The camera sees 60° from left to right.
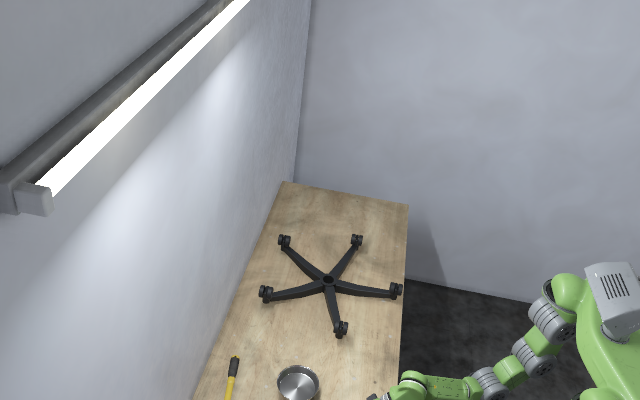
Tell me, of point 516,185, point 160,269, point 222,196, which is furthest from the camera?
point 516,185

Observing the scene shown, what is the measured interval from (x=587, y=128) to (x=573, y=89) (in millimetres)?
250

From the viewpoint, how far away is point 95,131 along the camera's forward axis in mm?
799

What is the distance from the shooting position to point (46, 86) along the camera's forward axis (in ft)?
2.444

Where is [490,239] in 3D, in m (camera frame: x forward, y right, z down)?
(3.527, 1.079, 0.250)

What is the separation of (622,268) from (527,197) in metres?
2.061

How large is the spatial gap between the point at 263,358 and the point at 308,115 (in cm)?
160.3

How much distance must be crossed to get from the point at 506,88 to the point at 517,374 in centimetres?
173.6

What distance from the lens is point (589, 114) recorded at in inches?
116.90

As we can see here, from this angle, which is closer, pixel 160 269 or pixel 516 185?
pixel 160 269

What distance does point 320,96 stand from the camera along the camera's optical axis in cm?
317.0

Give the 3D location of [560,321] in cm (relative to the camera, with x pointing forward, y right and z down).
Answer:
(157.0, 67.8, 34.2)

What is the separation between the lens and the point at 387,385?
2.041 meters

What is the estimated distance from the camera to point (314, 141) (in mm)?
3341

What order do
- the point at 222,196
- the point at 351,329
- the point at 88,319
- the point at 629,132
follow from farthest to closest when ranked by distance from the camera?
the point at 629,132 > the point at 351,329 > the point at 222,196 > the point at 88,319

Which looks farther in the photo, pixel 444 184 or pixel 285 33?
pixel 444 184

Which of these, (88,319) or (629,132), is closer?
(88,319)

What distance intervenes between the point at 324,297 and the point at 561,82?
66.62 inches

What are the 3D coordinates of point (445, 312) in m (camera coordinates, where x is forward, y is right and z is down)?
(3.605, 0.812, 0.728)

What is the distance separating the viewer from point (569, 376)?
3294 mm

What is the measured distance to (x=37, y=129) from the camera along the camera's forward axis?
0.743 metres

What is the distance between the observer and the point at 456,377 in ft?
10.481

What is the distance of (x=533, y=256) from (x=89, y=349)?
10.119 feet
